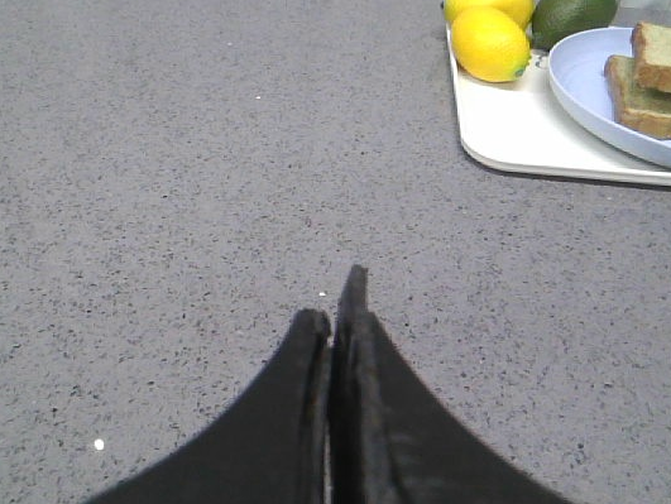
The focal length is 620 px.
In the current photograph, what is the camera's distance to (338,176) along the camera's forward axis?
1.418 ft

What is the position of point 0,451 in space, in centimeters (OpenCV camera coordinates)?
(-14.3, 8.5, 27.4)

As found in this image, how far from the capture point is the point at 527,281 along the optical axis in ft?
1.20

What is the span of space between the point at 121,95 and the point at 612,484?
428 mm

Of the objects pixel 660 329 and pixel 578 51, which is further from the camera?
pixel 578 51

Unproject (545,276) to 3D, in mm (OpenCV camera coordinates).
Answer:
(125, 14, 372)

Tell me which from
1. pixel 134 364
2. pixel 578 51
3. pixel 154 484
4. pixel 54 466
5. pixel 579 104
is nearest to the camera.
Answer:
pixel 154 484

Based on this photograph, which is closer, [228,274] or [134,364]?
[134,364]

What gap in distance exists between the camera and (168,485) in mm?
63

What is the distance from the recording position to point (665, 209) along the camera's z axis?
0.43 metres

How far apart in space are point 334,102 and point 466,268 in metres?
0.20

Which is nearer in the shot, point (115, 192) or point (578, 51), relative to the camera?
point (115, 192)

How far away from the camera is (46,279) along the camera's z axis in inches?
13.64

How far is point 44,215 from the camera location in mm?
385

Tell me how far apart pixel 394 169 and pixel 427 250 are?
0.281 ft

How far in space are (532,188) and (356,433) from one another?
0.38m

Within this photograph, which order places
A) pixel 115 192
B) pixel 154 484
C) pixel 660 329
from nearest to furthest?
pixel 154 484
pixel 660 329
pixel 115 192

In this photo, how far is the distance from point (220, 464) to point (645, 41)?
52.0 centimetres

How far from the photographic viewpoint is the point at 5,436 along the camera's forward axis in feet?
0.92

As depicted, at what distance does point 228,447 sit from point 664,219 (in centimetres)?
41.9

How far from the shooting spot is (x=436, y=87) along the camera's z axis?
535 mm

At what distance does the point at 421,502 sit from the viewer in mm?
62

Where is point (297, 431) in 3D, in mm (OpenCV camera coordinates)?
(-5, 22, 76)
